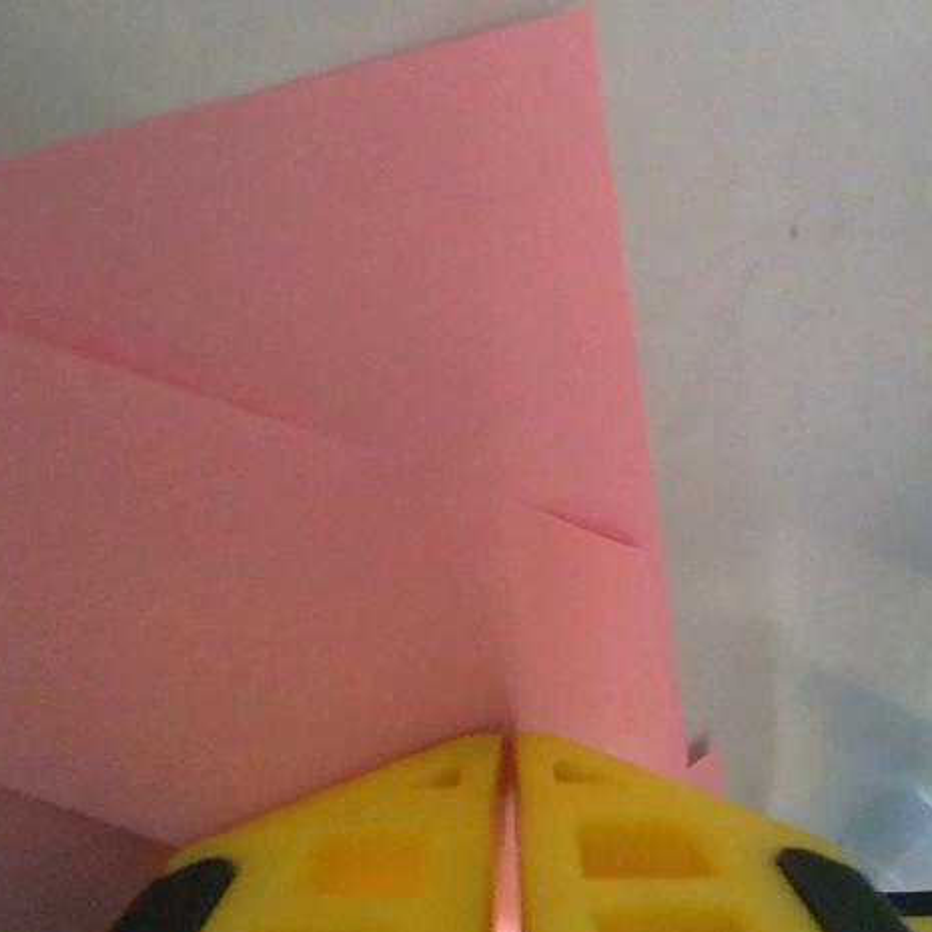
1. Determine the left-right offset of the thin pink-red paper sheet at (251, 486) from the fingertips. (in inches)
0.9in to the left.
